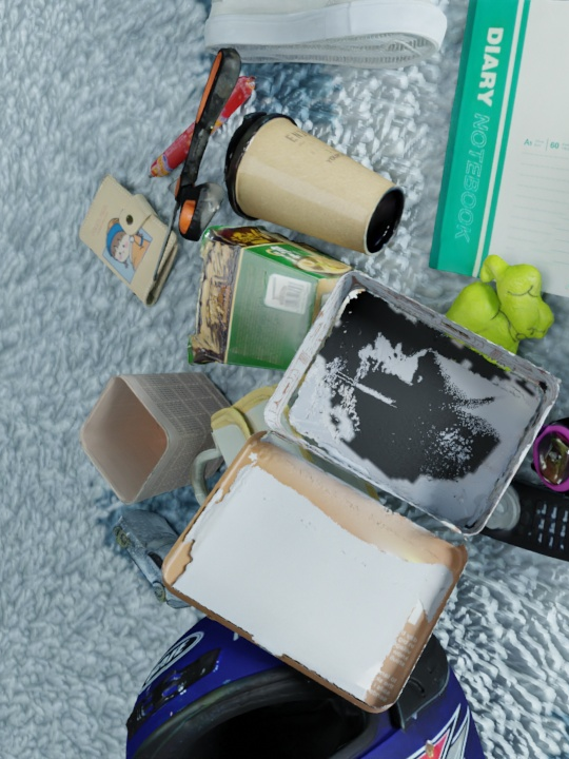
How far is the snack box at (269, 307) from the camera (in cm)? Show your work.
Opposite edges: (201, 268), (351, 268)
Physical size ≈ 12.4 cm
Apparent size = 351 - 201 = 150 px
Focal length ≈ 970 px
Depth = focal length · physical size / apparent size = 970 · 12.4 / 150 = 80.2 cm
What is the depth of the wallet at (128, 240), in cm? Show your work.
Opposite edges: (92, 199), (167, 275)
Physical size ≈ 10.5 cm
Apparent size = √((167 - 92)² + (275 - 199)²) = 107 px
Depth = focal length · physical size / apparent size = 970 · 10.5 / 107 = 95.2 cm
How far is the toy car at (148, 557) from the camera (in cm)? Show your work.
Opposite edges: (120, 515), (188, 606)
Physical size ≈ 11.2 cm
Apparent size = √((188 - 120)² + (606 - 515)²) = 114 px
Depth = focal length · physical size / apparent size = 970 · 11.2 / 114 = 95.3 cm
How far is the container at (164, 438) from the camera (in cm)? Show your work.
Opposite edges: (79, 438), (211, 438)
Physical size ≈ 12.1 cm
Apparent size = 211 - 79 = 132 px
Depth = focal length · physical size / apparent size = 970 · 12.1 / 132 = 88.9 cm
